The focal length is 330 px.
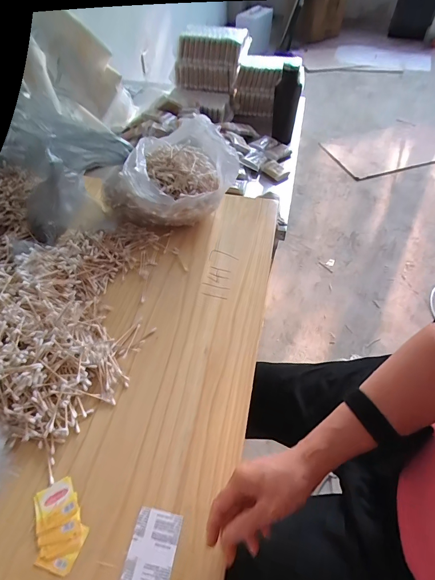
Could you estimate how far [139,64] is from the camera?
1.575 metres

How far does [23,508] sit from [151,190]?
0.485 m

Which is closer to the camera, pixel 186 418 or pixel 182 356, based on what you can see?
pixel 186 418

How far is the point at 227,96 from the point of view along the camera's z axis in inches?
44.20

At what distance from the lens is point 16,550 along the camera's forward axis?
14.90 inches

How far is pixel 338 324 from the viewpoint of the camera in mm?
1126

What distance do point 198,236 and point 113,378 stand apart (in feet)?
1.133

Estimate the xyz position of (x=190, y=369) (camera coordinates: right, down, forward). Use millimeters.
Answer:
(-42, 123, 517)

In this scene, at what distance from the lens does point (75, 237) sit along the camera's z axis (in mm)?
628

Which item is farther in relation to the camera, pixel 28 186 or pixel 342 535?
pixel 28 186

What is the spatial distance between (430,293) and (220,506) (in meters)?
1.168

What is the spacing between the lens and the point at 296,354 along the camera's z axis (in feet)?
3.448

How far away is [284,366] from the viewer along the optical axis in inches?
24.09

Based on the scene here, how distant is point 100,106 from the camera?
3.595 ft

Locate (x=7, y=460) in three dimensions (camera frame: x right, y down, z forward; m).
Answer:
(-0.272, 0.220, 0.432)

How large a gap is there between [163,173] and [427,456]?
60.2 cm

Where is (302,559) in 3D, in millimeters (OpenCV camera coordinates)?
(95, 299, 371)

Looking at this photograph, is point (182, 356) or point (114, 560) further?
point (182, 356)

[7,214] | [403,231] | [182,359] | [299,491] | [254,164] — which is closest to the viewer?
[299,491]

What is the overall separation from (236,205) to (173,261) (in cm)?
22.3

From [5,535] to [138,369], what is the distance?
241 millimetres

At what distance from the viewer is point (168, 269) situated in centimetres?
64.9

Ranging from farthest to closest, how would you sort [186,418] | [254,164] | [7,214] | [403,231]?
[403,231]
[254,164]
[7,214]
[186,418]
